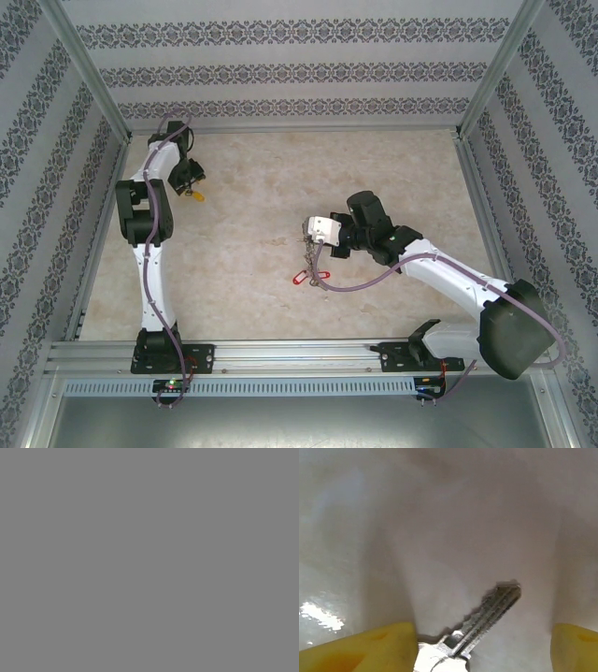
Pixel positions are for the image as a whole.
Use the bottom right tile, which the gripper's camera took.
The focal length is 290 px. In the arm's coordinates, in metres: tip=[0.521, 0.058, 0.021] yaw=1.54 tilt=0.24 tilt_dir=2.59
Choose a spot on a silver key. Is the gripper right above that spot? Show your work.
Silver key: at (484, 620)
Going straight down, the gripper lands at: (482, 632)
Error right in the image ≈ 0.001 m
Error up in the image ≈ 0.004 m
Image right, in the arm's axes = (cos(yaw), sin(yaw)) = (cos(1.54), sin(1.54)) = (0.031, 1.000)
Image up, in the arm's axes = (-sin(yaw), cos(yaw)) = (-1.000, 0.031)
Move = error right × image right + error up × image up = 0.001 × (0.031, 1.000) + 0.004 × (-1.000, 0.031) = (-0.004, 0.001) m
New position = tip + move = (0.521, 0.058) + (-0.004, 0.001) = (0.517, 0.059) m
Length of the move = √((-0.004)² + 0.001²) = 0.004 m
Lined up (within 0.02 m)? 0.004 < 0.02, so yes
